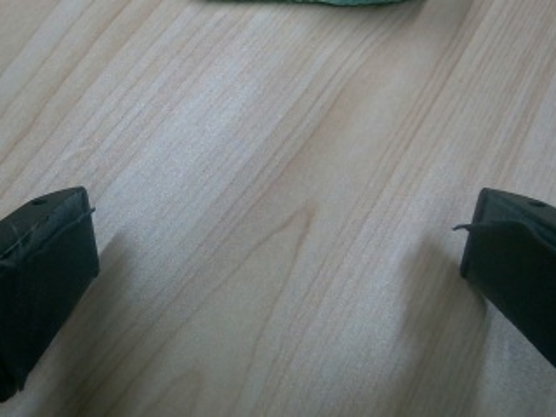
1. Camera-to-pixel (372, 223) range in cm?
10.4 cm
2. What's the 3D distance pixel (49, 357) to pixel (395, 225) in cm?
9.2 cm
3. Tell me the distance between the camera and pixel (395, 225). [cm]
10.4 cm
4. Is pixel (49, 357) farther from the camera than pixel (165, 171), or is it the other way around?
pixel (165, 171)
5. What's the distance from my viewpoint to pixel (270, 225) in cm?
10.1 cm
6. Please report the distance between the lens and pixel (320, 167). [cm]
10.9 cm
7. If I drew a straight line from pixel (372, 223) to pixel (320, 167), how long would it be in cm?
2.1 cm
